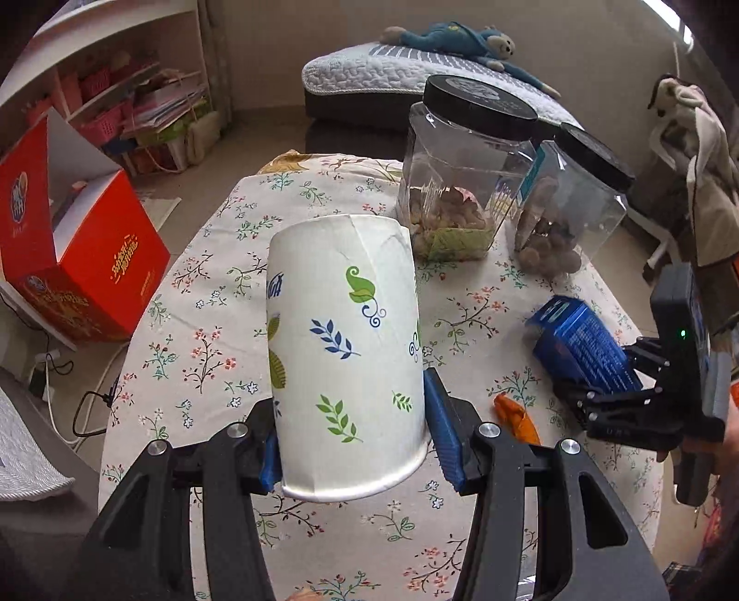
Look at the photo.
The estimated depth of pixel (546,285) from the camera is 26.8 cm.
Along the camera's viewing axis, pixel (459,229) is 24.1 cm out.
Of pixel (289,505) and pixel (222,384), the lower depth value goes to pixel (289,505).
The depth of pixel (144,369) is 19.8 cm.
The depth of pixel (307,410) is 7.7 cm.
